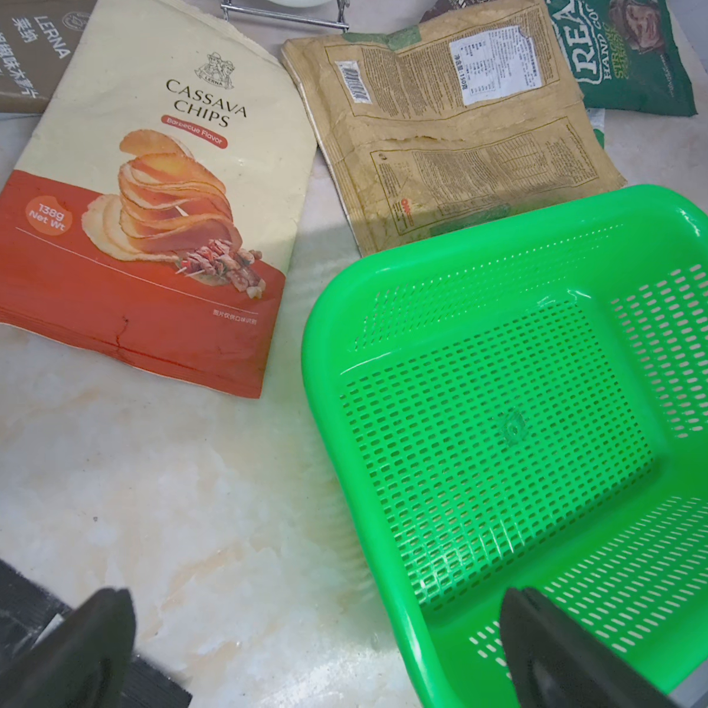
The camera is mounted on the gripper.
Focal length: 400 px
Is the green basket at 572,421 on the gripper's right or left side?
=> Right.
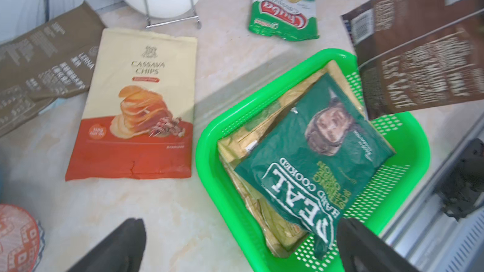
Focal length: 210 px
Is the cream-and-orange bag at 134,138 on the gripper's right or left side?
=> Left.
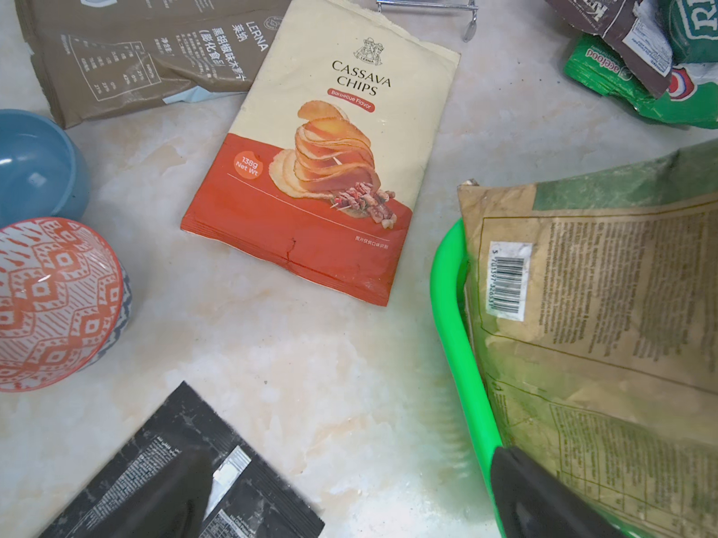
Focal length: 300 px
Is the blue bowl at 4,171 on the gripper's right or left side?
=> Left.
